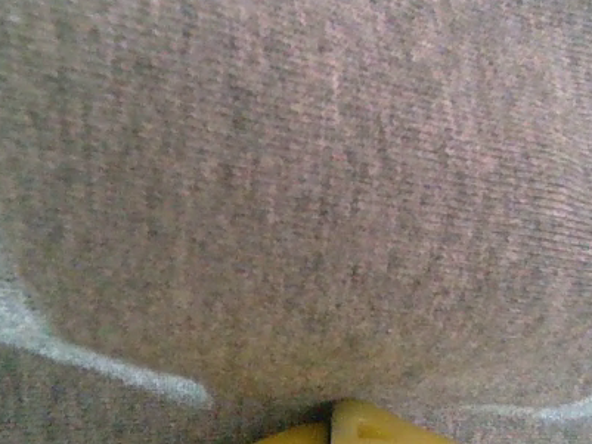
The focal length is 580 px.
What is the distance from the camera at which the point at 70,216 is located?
69mm

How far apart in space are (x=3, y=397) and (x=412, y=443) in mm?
54

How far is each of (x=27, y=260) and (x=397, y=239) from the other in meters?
0.046

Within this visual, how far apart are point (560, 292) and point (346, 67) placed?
0.149 ft

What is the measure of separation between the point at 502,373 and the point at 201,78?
0.064m

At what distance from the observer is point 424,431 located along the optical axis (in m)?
0.081

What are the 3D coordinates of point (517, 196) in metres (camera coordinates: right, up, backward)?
(0.031, 0.004, -0.081)

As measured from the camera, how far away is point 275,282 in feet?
0.255

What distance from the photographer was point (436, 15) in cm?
7.9

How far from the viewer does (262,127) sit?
7.1 cm

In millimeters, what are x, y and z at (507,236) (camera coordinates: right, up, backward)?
(30, -2, -81)

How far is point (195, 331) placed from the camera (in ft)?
0.258

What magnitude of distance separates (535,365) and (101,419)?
0.066 m

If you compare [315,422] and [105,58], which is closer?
[105,58]

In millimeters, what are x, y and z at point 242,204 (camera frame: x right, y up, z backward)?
(-7, 2, -73)

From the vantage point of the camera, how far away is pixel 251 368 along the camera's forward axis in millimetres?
83

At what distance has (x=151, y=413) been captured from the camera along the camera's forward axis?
82 millimetres

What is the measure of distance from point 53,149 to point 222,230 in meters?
0.022

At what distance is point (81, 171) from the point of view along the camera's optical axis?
68mm
